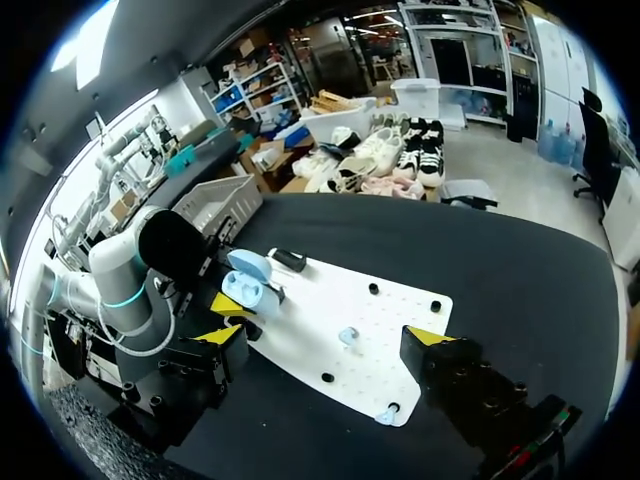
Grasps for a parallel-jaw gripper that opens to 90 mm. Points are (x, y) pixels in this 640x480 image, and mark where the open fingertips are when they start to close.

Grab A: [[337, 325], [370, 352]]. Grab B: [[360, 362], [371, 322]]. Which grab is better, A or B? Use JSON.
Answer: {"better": "A", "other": "slips"}

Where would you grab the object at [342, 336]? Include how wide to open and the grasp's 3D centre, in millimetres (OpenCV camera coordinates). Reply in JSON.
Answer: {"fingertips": [[332, 324], [374, 355]], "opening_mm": 63, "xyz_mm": [31, 99, 220]}

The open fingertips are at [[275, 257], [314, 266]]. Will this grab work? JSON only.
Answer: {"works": true}

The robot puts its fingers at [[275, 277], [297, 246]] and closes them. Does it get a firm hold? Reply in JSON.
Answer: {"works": true}

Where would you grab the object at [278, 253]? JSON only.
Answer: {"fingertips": [[285, 274], [298, 253]]}

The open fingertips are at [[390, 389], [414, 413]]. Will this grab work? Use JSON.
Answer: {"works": false, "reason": "slips"}

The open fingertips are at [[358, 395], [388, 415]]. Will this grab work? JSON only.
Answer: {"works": false, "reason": "finger_hits_object"}

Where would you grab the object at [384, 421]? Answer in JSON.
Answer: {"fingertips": [[373, 403], [405, 419]]}

